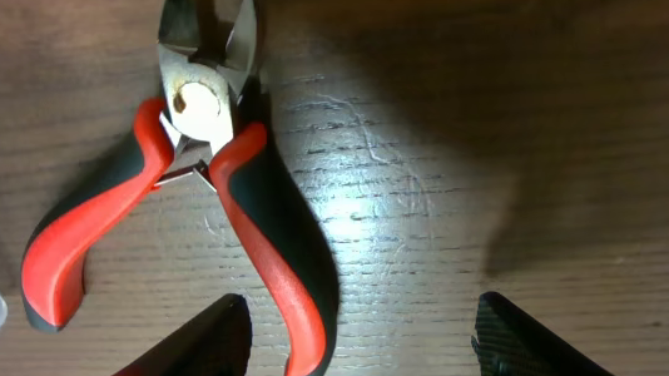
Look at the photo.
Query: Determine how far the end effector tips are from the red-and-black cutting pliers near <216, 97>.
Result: 0.059 meters, roughly.
